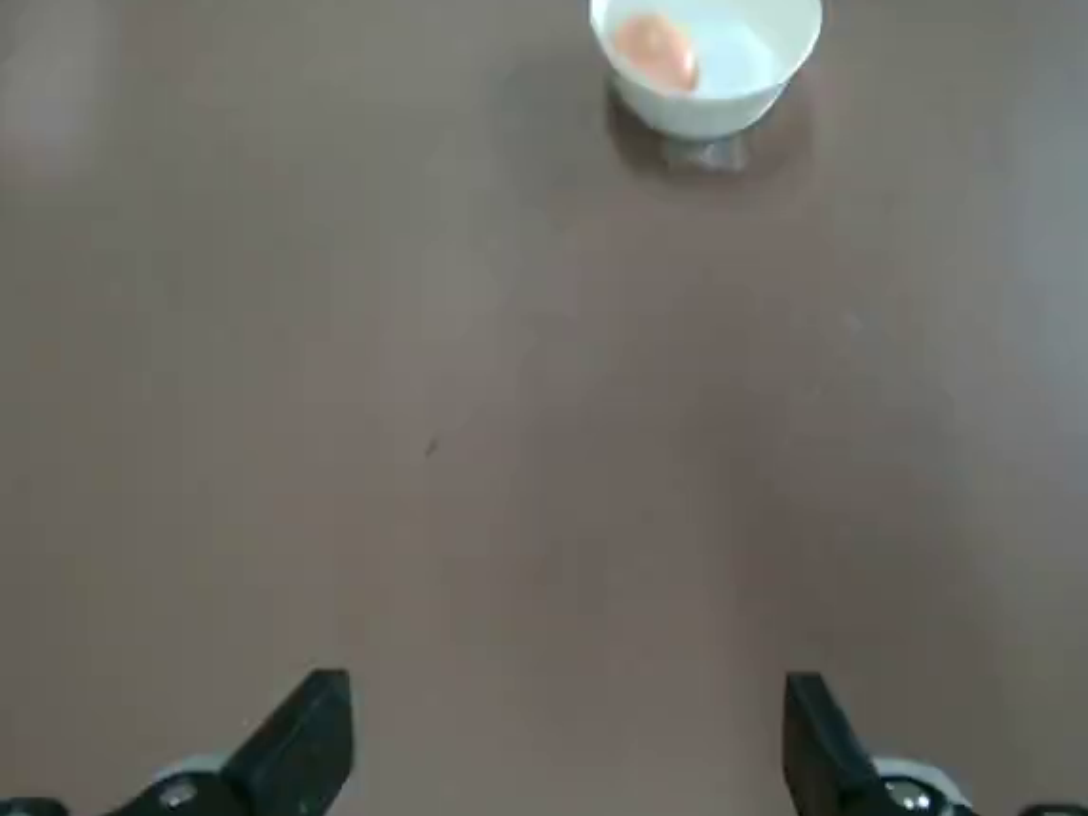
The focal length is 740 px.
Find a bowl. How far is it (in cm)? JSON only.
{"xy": [707, 54], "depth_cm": 40.6}
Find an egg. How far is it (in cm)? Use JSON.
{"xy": [659, 50], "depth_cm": 38.5}
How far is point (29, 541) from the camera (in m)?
0.342
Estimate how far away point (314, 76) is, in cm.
40.8
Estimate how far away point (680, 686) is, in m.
0.334
